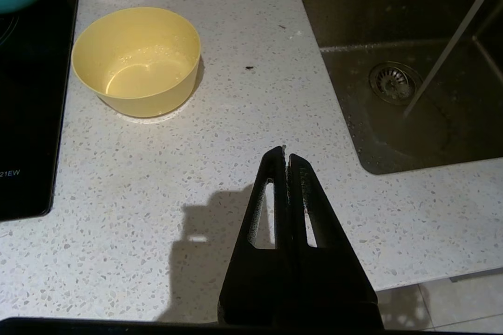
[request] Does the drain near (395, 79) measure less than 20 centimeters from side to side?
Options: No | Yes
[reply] Yes
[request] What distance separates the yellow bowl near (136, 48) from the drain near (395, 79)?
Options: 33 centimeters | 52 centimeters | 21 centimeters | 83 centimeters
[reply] 52 centimeters
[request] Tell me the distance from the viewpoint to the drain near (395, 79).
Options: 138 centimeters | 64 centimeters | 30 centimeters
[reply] 64 centimeters
